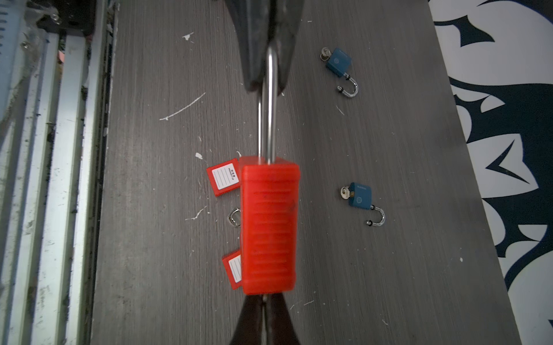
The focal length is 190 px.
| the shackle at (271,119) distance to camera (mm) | 71 |
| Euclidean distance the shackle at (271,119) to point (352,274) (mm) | 326 |
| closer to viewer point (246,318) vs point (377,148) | point (246,318) |
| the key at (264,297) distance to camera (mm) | 75 |
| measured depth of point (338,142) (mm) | 356 |
